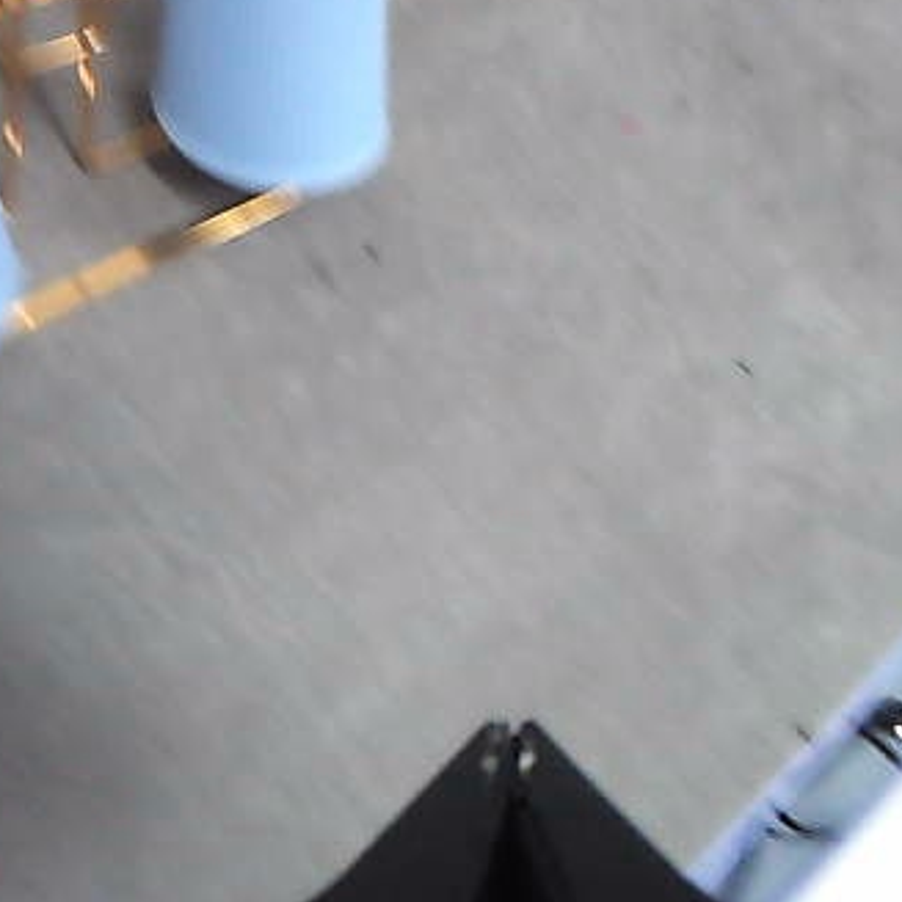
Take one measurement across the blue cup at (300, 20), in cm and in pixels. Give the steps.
Real size ≈ 7.2 cm
Edge pixels: (166, 20), (384, 20)
Apparent size = 384 - 166 = 218 px
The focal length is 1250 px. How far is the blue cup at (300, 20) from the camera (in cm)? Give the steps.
Depth = focal length × real size / apparent size = 1250 × 7.2 / 218 = 41.3 cm
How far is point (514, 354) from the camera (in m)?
0.50
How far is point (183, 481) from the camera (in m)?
0.43
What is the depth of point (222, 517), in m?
0.43
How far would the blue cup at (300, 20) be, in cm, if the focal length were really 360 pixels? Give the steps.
Depth = focal length × real size / apparent size = 360 × 7.2 / 218 = 11.9 cm
